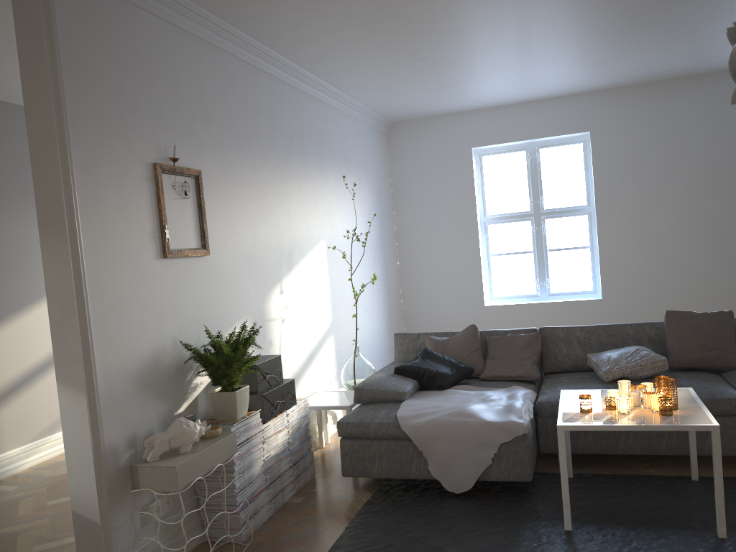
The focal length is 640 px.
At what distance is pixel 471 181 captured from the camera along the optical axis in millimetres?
6875

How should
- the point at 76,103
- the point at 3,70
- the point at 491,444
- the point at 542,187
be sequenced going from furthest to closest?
1. the point at 542,187
2. the point at 3,70
3. the point at 491,444
4. the point at 76,103

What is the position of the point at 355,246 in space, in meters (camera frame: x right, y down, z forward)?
(-0.12, -0.36, 5.87)

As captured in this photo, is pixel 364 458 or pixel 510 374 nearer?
pixel 364 458

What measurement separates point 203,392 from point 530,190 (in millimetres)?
4670

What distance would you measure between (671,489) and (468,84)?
375 centimetres

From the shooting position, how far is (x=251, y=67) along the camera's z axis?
164 inches

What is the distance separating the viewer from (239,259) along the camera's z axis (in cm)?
386

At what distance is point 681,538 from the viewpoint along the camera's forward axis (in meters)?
2.80

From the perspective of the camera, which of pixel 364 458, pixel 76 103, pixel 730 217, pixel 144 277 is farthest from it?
pixel 730 217

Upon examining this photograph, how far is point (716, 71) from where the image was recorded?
603cm

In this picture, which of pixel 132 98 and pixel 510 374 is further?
pixel 510 374

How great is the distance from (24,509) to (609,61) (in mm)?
5440

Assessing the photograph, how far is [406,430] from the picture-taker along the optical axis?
3.54 metres

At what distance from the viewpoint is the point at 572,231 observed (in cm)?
683

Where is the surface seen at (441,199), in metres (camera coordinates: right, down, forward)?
(0.81, -0.95, 6.99)

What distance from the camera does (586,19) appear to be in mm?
4230

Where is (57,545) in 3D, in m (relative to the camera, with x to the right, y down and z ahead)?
(-1.63, 1.36, 3.35)

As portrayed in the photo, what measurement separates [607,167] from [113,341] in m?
5.28

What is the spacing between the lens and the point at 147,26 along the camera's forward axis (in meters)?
3.16

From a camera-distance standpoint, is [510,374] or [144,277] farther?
[510,374]

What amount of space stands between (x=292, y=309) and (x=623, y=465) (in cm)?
235

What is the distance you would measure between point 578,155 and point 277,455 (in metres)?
4.79
